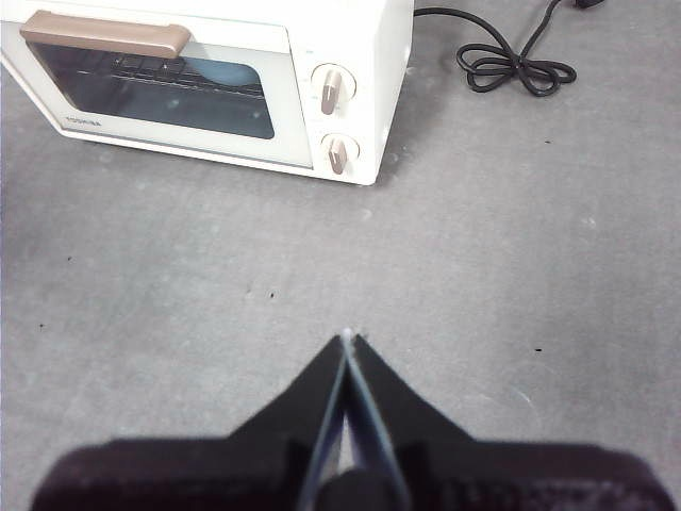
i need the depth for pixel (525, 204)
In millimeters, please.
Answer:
around 500 mm
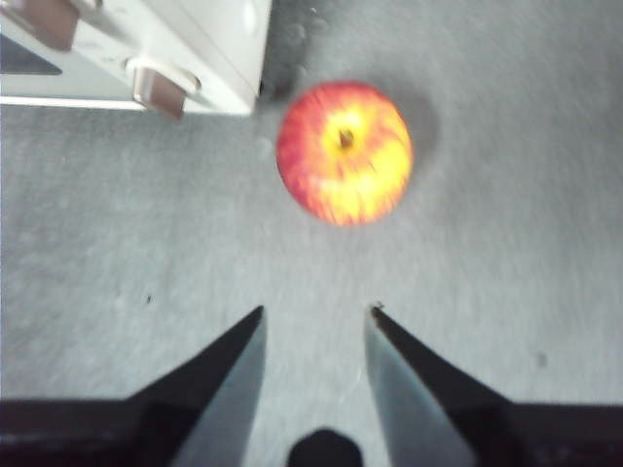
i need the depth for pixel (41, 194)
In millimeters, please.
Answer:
around 334 mm
